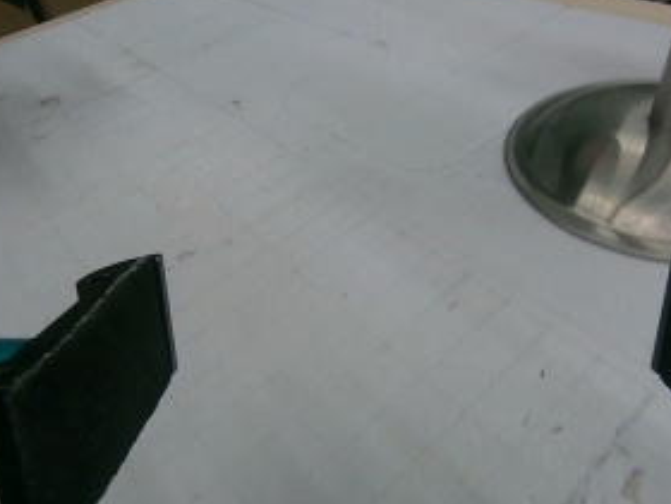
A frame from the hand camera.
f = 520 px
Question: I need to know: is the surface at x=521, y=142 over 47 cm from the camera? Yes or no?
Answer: No.

